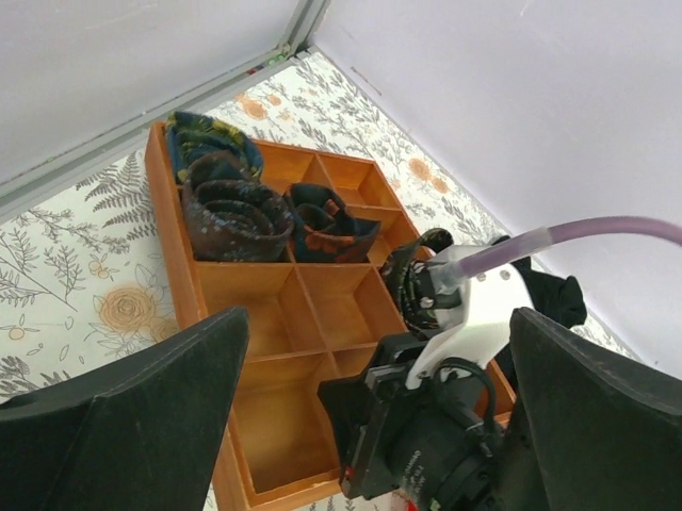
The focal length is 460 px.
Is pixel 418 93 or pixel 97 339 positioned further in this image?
pixel 418 93

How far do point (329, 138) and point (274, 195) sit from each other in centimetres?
27.2

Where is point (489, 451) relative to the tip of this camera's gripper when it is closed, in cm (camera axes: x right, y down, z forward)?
(5.8, 7.4, 6.3)

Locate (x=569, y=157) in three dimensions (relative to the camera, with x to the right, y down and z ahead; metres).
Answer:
(0.328, -0.142, 0.626)

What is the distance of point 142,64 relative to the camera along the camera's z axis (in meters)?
0.473

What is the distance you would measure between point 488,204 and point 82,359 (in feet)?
1.968

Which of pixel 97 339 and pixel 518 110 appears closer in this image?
pixel 97 339

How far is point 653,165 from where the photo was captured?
0.572 m

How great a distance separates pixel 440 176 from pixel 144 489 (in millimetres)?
675

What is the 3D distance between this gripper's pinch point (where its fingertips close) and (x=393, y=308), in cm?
26.6

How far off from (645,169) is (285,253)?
20.08 inches

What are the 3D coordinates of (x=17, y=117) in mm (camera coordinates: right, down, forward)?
(-260, -111, 396)

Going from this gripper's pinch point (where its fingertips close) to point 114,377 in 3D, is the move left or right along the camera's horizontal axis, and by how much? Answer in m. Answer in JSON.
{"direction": "left", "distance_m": 0.057}

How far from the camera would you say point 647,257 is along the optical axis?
2.139 ft

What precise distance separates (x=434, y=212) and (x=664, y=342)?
0.471 meters

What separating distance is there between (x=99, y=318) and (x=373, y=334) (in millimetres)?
235

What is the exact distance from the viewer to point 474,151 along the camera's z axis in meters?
0.700

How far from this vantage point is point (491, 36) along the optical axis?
587 mm

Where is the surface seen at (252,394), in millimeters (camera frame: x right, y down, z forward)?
(-64, 102, 343)

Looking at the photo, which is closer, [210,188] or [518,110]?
[210,188]

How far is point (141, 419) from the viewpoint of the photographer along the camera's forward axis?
0.089m

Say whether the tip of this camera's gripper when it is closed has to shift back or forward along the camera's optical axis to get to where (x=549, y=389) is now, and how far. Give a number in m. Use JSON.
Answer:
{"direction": "back", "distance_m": 0.037}

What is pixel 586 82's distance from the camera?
1.831 feet

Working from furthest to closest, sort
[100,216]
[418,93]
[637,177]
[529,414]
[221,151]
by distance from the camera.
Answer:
[418,93] > [637,177] > [100,216] > [221,151] > [529,414]

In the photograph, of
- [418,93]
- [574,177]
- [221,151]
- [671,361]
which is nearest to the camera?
[221,151]

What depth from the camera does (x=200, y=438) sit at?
0.116 m

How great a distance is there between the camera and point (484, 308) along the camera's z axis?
0.214 m
